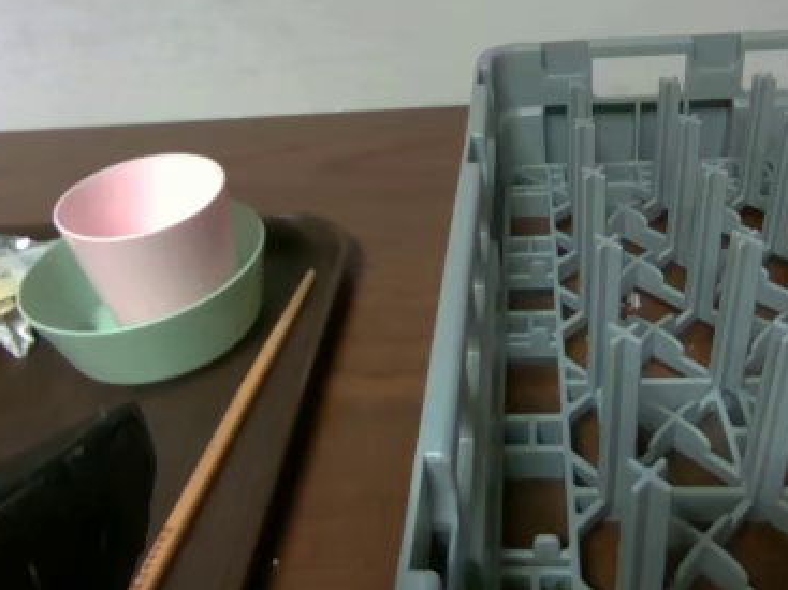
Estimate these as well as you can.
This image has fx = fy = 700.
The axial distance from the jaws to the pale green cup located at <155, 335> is 7.3in.
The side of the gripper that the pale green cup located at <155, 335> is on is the left.
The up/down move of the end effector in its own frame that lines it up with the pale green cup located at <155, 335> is 4.5in down.
